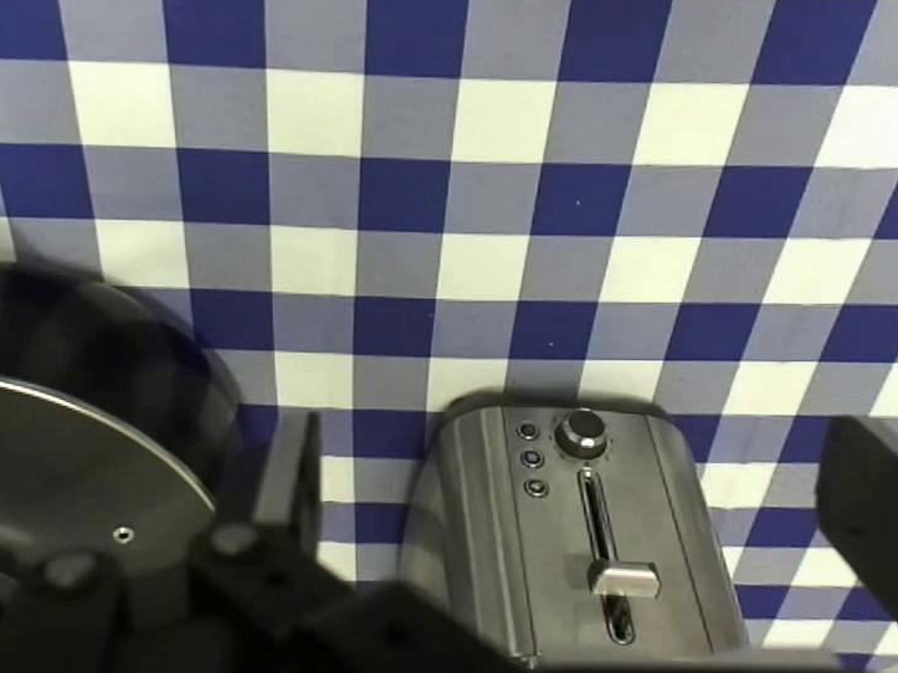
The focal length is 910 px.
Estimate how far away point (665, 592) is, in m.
0.428
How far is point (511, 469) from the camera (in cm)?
47.6
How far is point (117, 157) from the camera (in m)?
0.439
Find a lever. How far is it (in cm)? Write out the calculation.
Pixel: (624, 579)
Edges: (587, 577), (658, 581)
Size in pixels = sqrt((658 - 587)^2 + (581 - 577)^2) = 71 px
Physical size: about 3.1 cm
Depth = focal length * physical size / size in pixels = 910 * 3.1 / 71 = 39.7 cm
